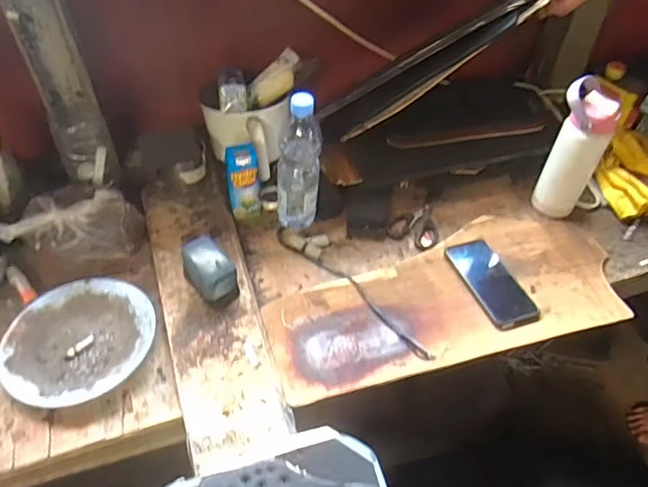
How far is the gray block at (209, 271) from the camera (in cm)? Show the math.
Edges: (186, 242), (233, 299)
Real size: about 10.8 cm
Size in pixels = sqrt((233 - 186)^2 + (299 - 242)^2) = 74 px
Focal length: about 510 px
Distance from the camera = focal length * real size / size in pixels = 510 * 10.8 / 74 = 74.4 cm
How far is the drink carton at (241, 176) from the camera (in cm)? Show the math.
Edges: (239, 144), (247, 219)
Real size: about 12.5 cm
Size in pixels = sqrt((247 - 239)^2 + (219 - 144)^2) = 75 px
Distance from the camera = focal length * real size / size in pixels = 510 * 12.5 / 75 = 85.0 cm
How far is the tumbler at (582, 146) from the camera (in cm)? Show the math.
Edges: (598, 78), (550, 217)
Real size: about 25.1 cm
Size in pixels = sqrt((598 - 550)^2 + (217 - 78)^2) = 147 px
Distance from the camera = focal length * real size / size in pixels = 510 * 25.1 / 147 = 87.1 cm
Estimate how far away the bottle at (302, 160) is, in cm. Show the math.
Edges: (304, 90), (293, 229)
Real size: about 21.7 cm
Size in pixels = sqrt((304 - 293)^2 + (229 - 90)^2) = 139 px
Distance from the camera = focal length * real size / size in pixels = 510 * 21.7 / 139 = 79.6 cm
